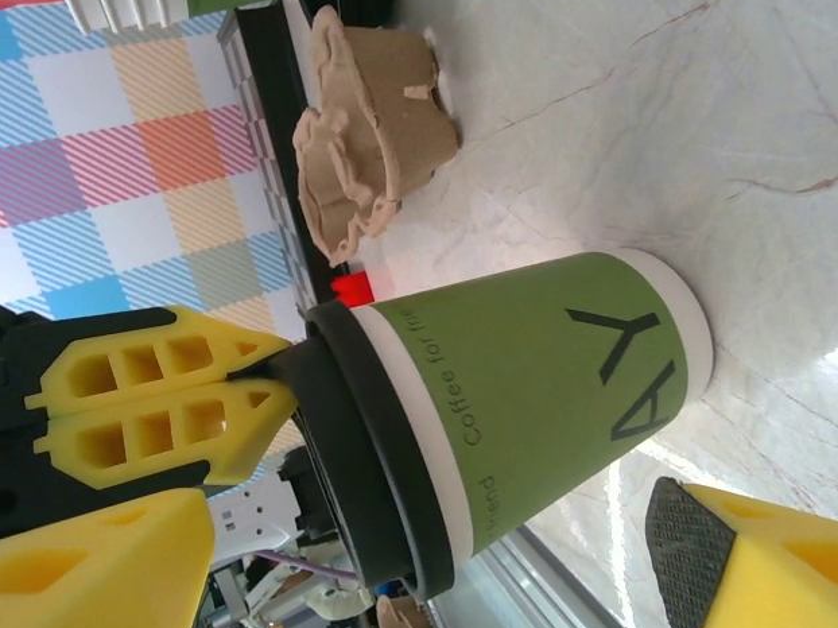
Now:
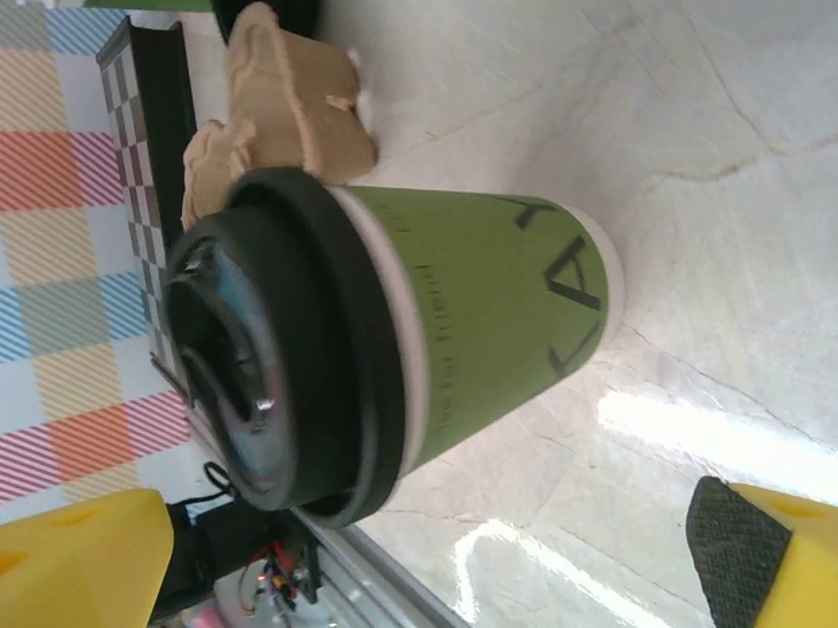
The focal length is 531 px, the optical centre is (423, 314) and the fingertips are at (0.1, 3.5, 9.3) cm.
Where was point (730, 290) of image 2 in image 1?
[823, 318]
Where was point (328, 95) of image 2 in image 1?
[405, 86]
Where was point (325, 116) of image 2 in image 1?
[402, 112]
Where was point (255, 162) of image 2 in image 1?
[349, 149]
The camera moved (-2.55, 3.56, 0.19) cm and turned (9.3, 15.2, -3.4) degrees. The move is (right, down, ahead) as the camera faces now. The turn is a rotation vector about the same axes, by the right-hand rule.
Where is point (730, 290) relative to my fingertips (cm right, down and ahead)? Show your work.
Match in image 1: (823, 318)
Lens distortion: small
With the camera's turn undone = (823, 318) rotated by (-9.3, -15.2, 3.4) degrees = (636, 416)
Disparity in y = 416 − 290 = 126 px
Pixels from centre = 416 − 314 = 102 px
Depth = (focal length × move down − pixels from centre × move ahead) / disparity = (531 × 3.56 − 102 × 0.19) / 126 = (1890.36 − 19.38) / 126 = 1870.98 / 126 = 14.8 cm
Right of the camera = (x − centre x) × depth / focal length = (730 − 423) × 14.8 / 531 = 8.6 cm
Down from the camera = (y − centre y) × depth / focal length = (290 − 314) × 14.8 / 531 = -0.7 cm
Offset = (right, down, depth) − fingertips = (8.6, -0.7, 14.8) − (0.1, 3.5, 9.3) = (8.5, -4.2, 5.5) cm
Would closing now pinch that exact spot? no
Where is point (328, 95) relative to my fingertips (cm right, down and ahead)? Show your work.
Match in image 1: (405, 86)
Lens distortion: small
With the camera's turn undone = (405, 86) rotated by (-9.3, -15.2, 3.4) degrees = (275, 171)
Disparity in y = 171 − 95 = 76 px
Pixels from centre = 171 − 314 = -143 px
Depth = (focal length × move down − pixels from centre × move ahead) / disparity = (531 × 3.56 − (-143) × 0.19) / 76 = (1890.36 − (-27.17)) / 76 = 1917.53 / 76 = 25.2 cm
Right of the camera = (x − centre x) × depth / focal length = (328 − 423) × 25.2 / 531 = -4.5 cm
Down from the camera = (y − centre y) × depth / focal length = (95 − 314) × 25.2 / 531 = -10.4 cm
Offset = (right, down, depth) − fingertips = (-4.5, -10.4, 25.2) − (0.1, 3.5, 9.3) = (-4.6, -13.9, 15.9) cm
Would closing now pinch that exact spot? no
